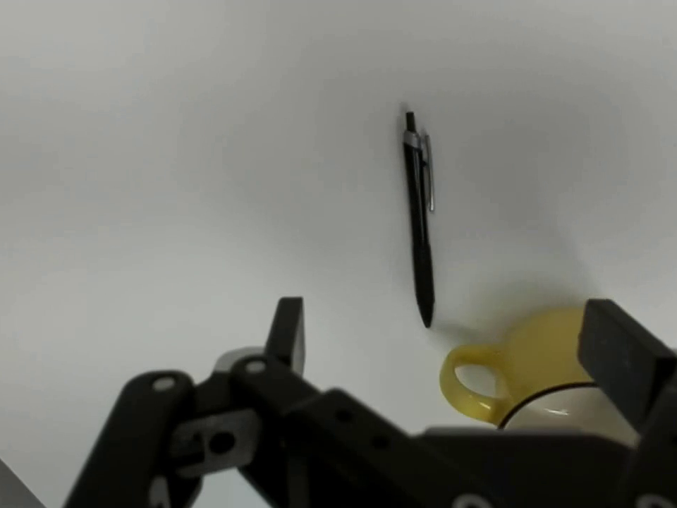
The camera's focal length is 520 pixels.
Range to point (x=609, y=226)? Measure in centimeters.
29.7 centimeters
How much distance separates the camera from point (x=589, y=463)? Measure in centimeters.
8.8 centimeters
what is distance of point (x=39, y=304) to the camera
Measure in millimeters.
437 millimeters
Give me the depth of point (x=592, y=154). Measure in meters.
0.284 meters
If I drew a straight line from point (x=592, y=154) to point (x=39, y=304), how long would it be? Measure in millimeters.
430 millimeters
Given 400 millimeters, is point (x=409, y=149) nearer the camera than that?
yes
